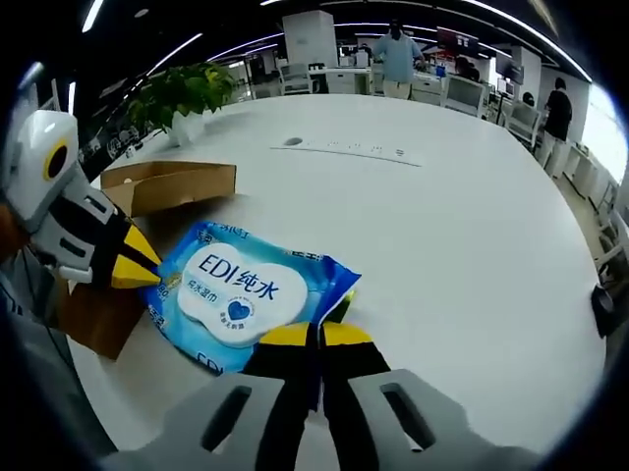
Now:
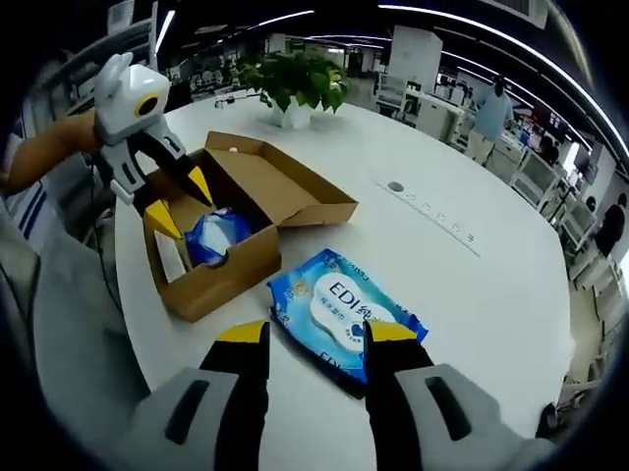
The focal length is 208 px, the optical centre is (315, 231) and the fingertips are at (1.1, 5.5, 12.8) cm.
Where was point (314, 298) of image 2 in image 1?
[181, 285]
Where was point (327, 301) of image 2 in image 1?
[196, 283]
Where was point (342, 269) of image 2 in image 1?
[218, 237]
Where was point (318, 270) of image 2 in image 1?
[191, 250]
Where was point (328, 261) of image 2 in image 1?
[201, 235]
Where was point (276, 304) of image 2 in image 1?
[149, 306]
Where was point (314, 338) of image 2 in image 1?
[188, 337]
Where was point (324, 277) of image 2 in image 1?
[196, 255]
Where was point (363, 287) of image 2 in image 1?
[243, 248]
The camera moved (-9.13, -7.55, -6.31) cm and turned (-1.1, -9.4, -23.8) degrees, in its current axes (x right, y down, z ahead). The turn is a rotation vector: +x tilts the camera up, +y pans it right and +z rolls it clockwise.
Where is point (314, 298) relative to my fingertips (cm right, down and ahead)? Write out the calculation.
Same point in image 1: (181, 285)
Lens distortion: too large to triangulate
Depth by eye: about 22.1 cm
Right of the camera: about -0.2 cm
Down from the camera: about 7.4 cm
From the fingertips = (right, down, depth) - fingertips = (-0.2, 7.4, 22.1) - (1.1, 5.5, 12.8) = (-1.3, 1.9, 9.3) cm
Would the fingertips close on that exact spot? no
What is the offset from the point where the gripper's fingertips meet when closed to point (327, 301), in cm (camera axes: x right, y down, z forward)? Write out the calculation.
Same point in image 1: (196, 283)
Lens distortion: too large to triangulate
Depth by eye: about 21.9 cm
Right of the camera: about 1.3 cm
Down from the camera: about 7.7 cm
From the fingertips = (right, down, depth) - fingertips = (1.3, 7.7, 21.9) - (1.1, 5.5, 12.8) = (0.2, 2.2, 9.1) cm
Would the fingertips close on that exact spot? no
